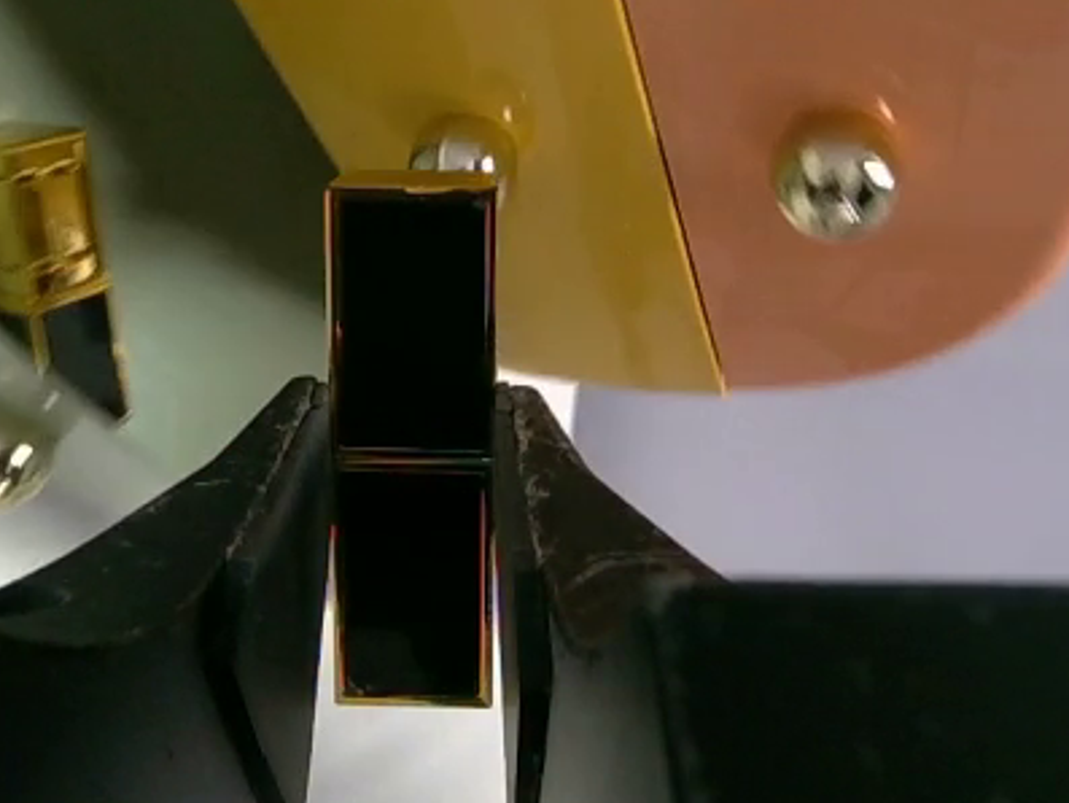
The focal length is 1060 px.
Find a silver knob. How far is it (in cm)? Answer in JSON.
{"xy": [836, 184], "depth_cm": 18.3}
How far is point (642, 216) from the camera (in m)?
0.23
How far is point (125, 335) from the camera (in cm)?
32.1
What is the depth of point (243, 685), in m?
0.08
